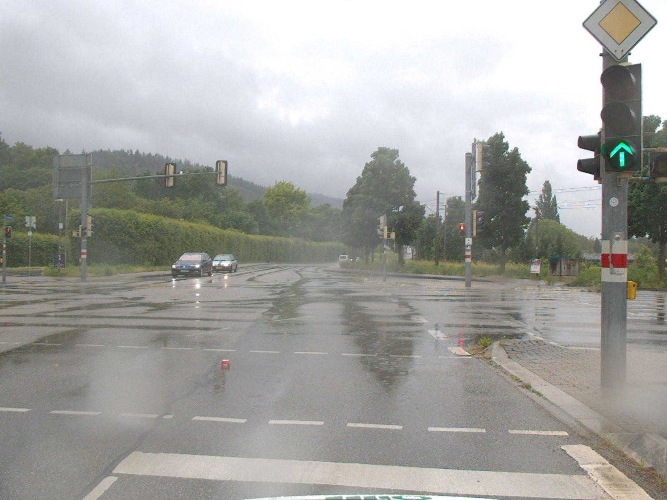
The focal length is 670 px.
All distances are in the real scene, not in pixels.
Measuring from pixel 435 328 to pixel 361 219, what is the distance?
39.7 meters

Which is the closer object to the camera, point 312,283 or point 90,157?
point 312,283

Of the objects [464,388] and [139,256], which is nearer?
[464,388]

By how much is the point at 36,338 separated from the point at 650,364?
9747 mm

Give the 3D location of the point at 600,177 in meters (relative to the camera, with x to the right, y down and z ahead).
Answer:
(3.16, -0.82, 7.93)

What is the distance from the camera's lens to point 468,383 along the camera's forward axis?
7826mm

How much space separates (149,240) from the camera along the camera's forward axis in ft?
171

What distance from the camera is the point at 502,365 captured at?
9.05m

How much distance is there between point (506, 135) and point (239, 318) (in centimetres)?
3384

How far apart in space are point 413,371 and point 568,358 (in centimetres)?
243

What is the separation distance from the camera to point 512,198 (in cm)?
4473

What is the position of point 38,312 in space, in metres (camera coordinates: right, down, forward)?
(-7.16, 1.45, 16.49)

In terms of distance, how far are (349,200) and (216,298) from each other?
44.1 m

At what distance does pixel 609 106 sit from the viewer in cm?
745

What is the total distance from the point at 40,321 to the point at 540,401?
11.3 m

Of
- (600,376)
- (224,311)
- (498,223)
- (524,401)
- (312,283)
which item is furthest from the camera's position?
(498,223)

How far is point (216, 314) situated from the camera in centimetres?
1600

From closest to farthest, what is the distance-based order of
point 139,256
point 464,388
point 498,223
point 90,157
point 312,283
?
point 464,388, point 312,283, point 90,157, point 498,223, point 139,256

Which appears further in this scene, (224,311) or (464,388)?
(224,311)

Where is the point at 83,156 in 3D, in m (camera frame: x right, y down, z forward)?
(-14.27, -5.12, 38.60)

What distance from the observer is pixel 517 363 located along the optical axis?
9.01m

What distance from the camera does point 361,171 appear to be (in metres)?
65.2

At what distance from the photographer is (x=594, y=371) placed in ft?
27.8
